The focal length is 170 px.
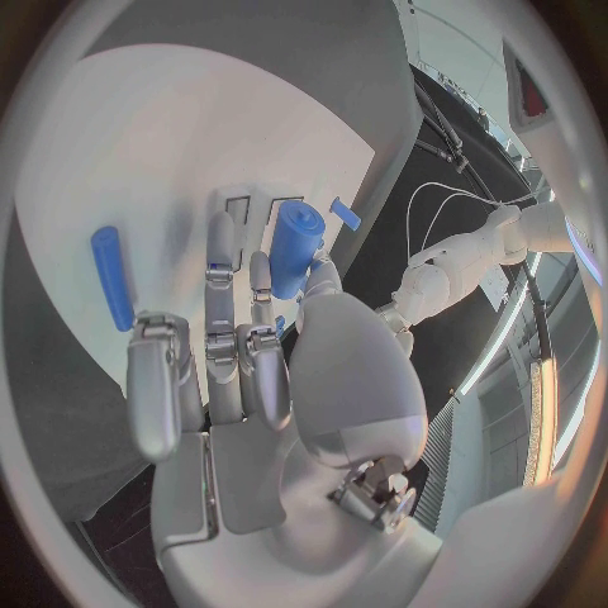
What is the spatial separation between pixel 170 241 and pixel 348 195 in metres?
0.26

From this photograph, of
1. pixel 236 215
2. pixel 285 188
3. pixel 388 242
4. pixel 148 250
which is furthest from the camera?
pixel 388 242

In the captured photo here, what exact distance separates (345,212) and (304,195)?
2.72 inches

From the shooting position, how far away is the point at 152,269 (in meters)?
0.08

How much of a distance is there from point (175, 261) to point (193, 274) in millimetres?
19

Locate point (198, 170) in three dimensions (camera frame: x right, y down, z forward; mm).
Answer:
(-55, -59, 74)

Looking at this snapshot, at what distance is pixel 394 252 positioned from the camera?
63.6 centimetres

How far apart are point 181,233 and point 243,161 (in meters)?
0.05

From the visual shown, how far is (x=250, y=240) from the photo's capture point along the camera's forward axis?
12.7 centimetres

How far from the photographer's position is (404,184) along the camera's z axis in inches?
20.76

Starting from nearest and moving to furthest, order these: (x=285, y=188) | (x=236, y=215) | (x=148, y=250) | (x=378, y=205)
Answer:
1. (x=148, y=250)
2. (x=236, y=215)
3. (x=285, y=188)
4. (x=378, y=205)

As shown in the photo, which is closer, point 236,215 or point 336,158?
point 236,215

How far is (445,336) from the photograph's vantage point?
30.59 inches

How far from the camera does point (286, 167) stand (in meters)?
0.12

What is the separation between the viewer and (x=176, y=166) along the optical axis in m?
0.06

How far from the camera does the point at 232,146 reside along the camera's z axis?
80 mm

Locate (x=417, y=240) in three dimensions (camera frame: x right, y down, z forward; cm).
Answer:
(48.0, -20.5, 56.8)

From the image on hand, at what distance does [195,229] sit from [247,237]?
0.131ft

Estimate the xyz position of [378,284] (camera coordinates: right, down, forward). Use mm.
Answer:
(375, -72, 741)

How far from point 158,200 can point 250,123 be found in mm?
63

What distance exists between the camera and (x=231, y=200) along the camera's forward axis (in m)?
0.09

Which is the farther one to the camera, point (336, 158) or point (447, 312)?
point (447, 312)

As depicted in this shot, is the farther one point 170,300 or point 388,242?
point 388,242
